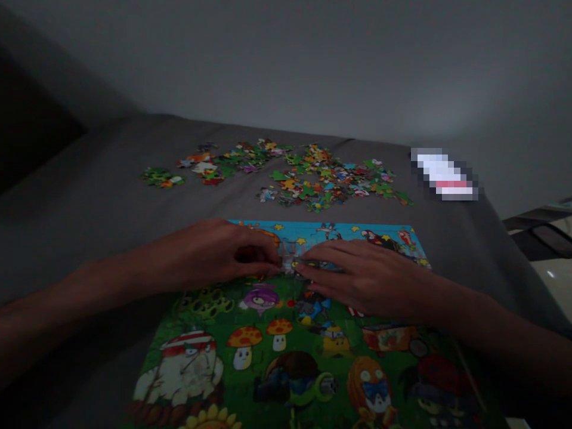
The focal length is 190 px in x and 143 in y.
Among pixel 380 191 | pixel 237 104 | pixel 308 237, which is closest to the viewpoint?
pixel 308 237

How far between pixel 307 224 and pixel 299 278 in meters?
0.09

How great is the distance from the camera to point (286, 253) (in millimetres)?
238

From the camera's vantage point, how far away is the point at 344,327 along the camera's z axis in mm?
186

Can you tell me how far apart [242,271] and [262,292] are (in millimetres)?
43

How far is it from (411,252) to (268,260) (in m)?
0.19

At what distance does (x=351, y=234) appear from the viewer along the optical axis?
258 mm

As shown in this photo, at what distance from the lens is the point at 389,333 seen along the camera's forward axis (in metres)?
0.18

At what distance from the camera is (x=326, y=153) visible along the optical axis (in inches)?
14.35

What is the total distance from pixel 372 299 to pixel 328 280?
4.3 cm

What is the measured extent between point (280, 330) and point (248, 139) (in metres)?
0.39

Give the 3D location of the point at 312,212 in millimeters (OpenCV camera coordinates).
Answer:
(41, -3, 281)

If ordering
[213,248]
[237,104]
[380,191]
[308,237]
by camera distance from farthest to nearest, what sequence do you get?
1. [237,104]
2. [380,191]
3. [308,237]
4. [213,248]

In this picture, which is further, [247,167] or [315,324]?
[247,167]

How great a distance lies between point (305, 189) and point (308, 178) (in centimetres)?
3.4

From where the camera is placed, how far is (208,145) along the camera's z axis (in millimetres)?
352

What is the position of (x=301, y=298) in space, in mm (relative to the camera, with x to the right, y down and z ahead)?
(18, 120, 203)

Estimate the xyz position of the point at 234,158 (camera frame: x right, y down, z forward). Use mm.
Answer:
(-86, -126, 336)

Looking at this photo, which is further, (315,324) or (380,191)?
(380,191)

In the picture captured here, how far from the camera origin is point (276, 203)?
0.941 feet

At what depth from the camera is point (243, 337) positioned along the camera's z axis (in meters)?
0.18

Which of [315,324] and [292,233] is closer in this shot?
[315,324]

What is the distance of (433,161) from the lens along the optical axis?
34.6 centimetres
